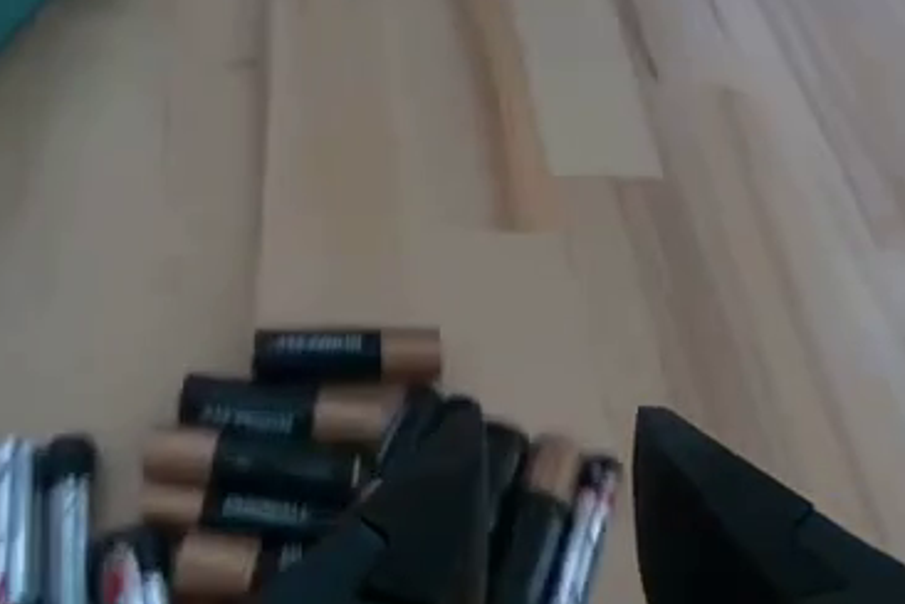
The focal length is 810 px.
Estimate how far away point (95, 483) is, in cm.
18.6
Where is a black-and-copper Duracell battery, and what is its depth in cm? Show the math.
Pixel: (297, 355)
Opposite edges: (253, 355), (441, 355)
Span in pixels = 441 - 253 = 188 px
True span: about 4.8 cm
Depth = focal length * true span / span in pixels = 810 * 4.8 / 188 = 20.7 cm
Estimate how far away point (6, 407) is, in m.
0.19
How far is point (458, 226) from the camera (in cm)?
25.1
